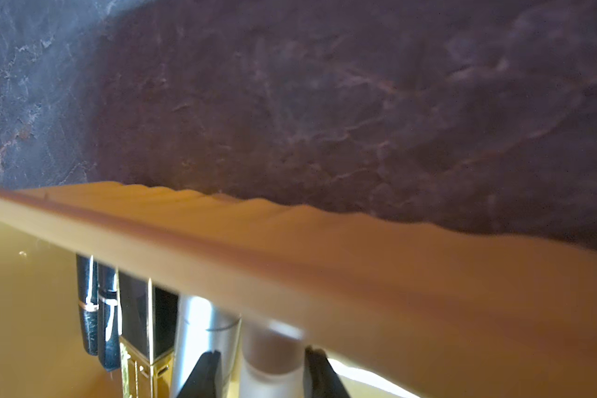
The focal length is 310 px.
**From the tips of the fingers, how far forward along the approach axis is the gold case located at x=146, y=384?**
2 centimeters in the pointing direction.

**Am I to the right of the silver tube located at x=200, y=330, meaning I should slide left?**
yes

**Should the end effector go left or right so it's aligned with the gold case located at x=146, y=384?**
Looks like left.

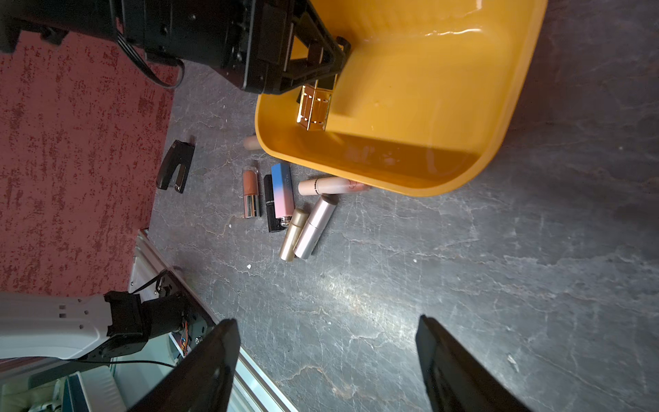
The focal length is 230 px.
**From the tips of the fingers, how far forward along the approach axis is the beige tube?**
18 centimeters in the pointing direction.

**Am I to the right of the square gold lipstick, meaning I should slide left?**
yes

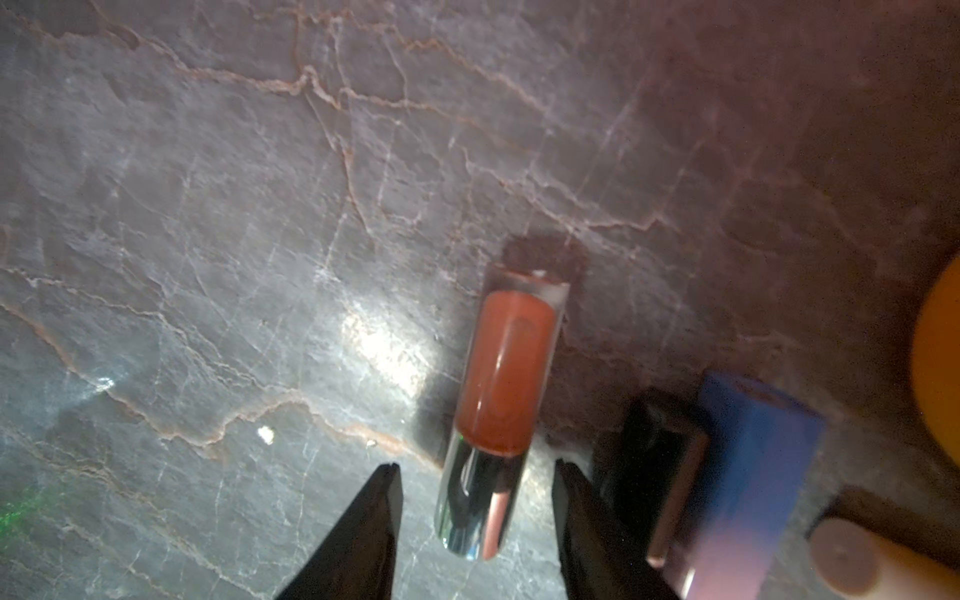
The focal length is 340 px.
**Am I to the right of the black tube located at x=655, y=441, meaning I should slide left?**
no

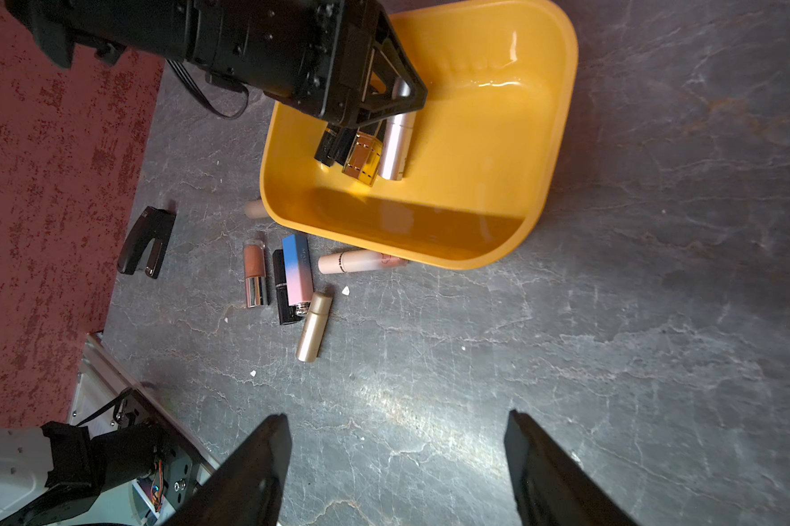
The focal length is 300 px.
**Am I to the right of the gold cylinder, meaning I should slide left?**
yes

